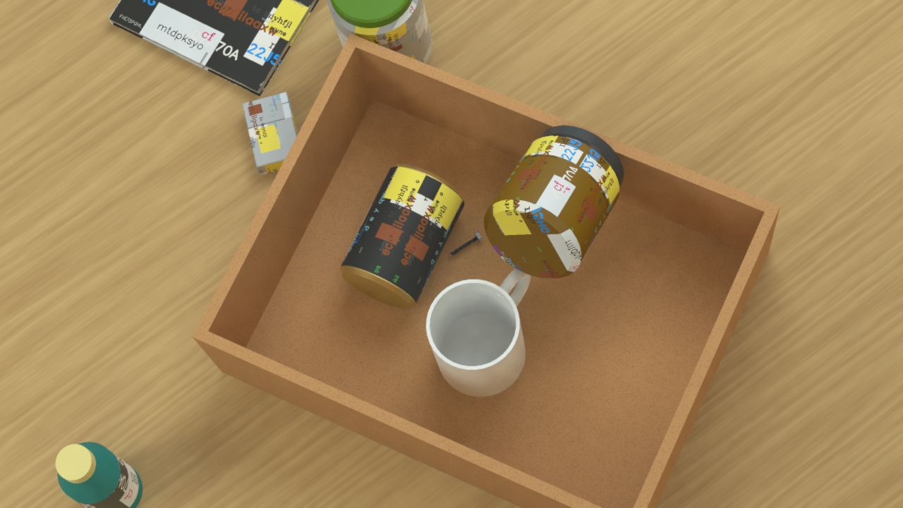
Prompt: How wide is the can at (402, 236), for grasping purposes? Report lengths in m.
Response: 0.07 m

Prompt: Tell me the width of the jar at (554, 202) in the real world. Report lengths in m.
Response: 0.09 m

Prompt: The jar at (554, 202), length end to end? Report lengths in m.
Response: 0.13 m

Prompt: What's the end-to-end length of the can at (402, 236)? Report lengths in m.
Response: 0.12 m

